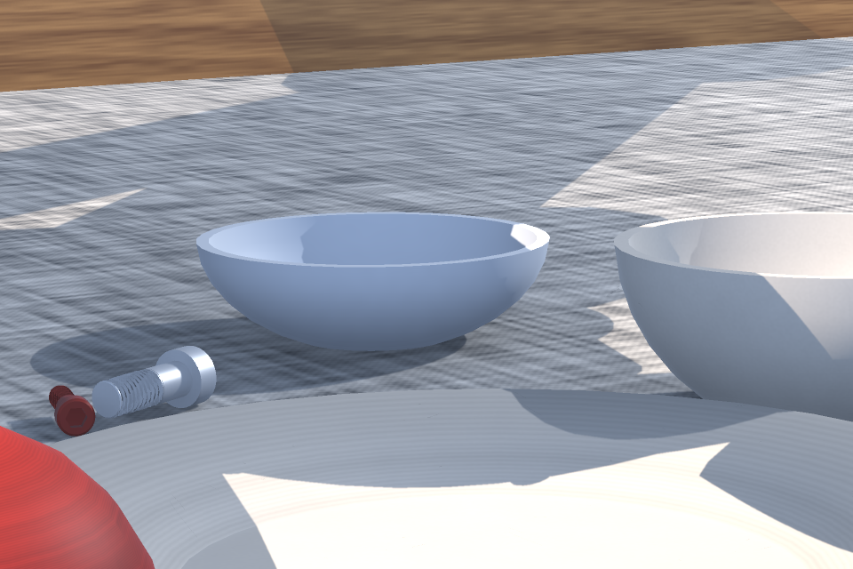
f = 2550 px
**Question:** The bowl at (373,291) is how far from the camera?
**Answer:** 22.3 in

**Question:** Pixel (780,244) is how far from the camera?
**Answer:** 22.0 in

**Question:** The bolt at (71,411) is how far from the camera?
**Answer:** 20.0 in

**Question:** Pixel (686,392) is how far from the camera?
**Answer:** 21.5 in

**Question:** Pixel (370,334) is how far from the camera?
**Answer:** 22.7 in

**Question:** Pixel (461,249) is how far from the camera?
**Answer:** 25.0 in

**Question:** Does the camera see pixel (449,169) from a shorter distance than pixel (236,445)?
**Answer:** nope

